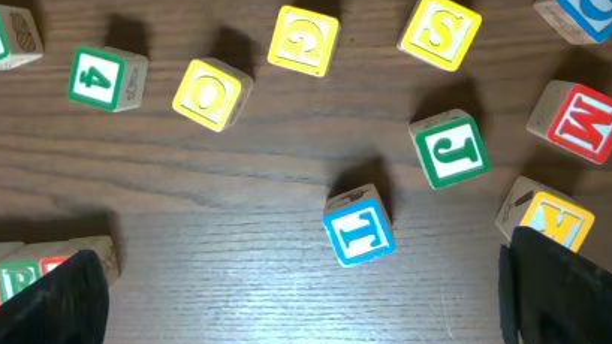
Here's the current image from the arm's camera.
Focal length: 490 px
In reality, the yellow cube at <307, 30> is 30 mm wide.
The range from the camera to the yellow cube at <307, 30> is 242 mm.
